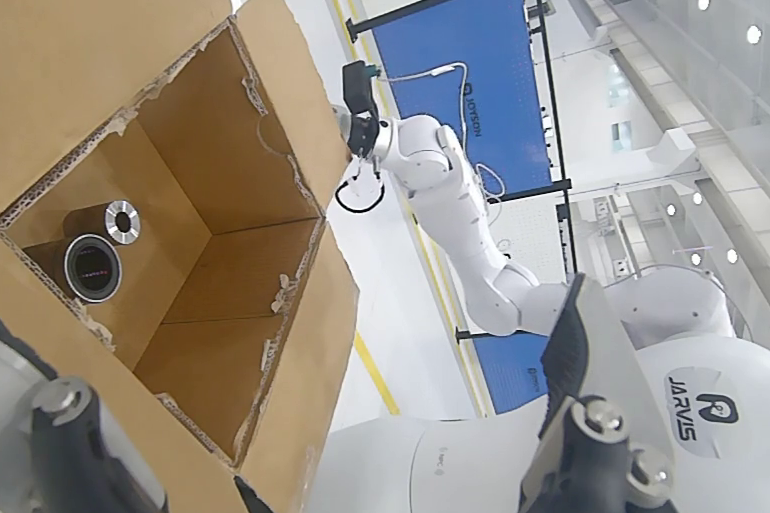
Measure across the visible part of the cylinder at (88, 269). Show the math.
True size ≈ 5.3 cm
Edges: (60, 240), (112, 295)
Size in pixels = √((112 − 60)² + (295 − 240)²) = 76 px
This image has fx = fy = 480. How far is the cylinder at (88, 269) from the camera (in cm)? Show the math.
Depth = focal length × true size ÷ size in pixels = 480 × 5.3 ÷ 76 = 33.5 cm
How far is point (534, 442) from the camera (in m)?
0.54
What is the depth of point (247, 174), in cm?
52.1
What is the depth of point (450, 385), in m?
4.07
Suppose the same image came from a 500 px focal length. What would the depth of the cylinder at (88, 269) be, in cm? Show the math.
Depth = focal length × true size ÷ size in pixels = 500 × 5.3 ÷ 76 = 34.9 cm
